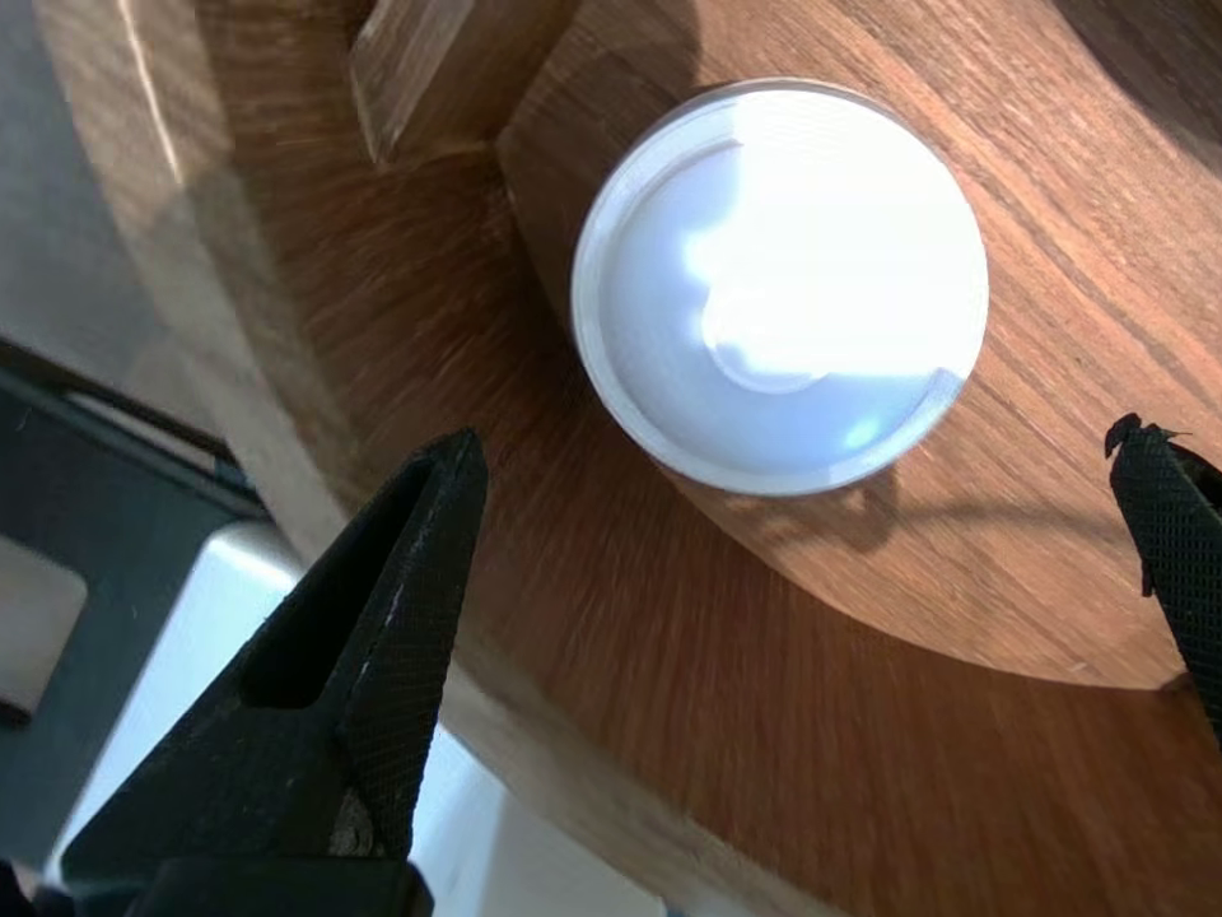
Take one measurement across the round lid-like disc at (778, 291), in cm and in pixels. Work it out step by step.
True span ≈ 7.7 cm
Opposite edges: (625, 154), (931, 429)
Span in pixels = √((931 - 625)² + (429 - 154)²) = 411 px
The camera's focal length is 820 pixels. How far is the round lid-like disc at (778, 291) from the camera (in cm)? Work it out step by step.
Depth = focal length × true span / span in pixels = 820 × 7.7 / 411 = 15.4 cm
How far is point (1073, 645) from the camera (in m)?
0.244
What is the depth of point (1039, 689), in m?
0.246
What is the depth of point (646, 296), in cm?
15.2
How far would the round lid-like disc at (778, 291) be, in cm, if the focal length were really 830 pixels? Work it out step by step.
Depth = focal length × true span / span in pixels = 830 × 7.7 / 411 = 15.5 cm
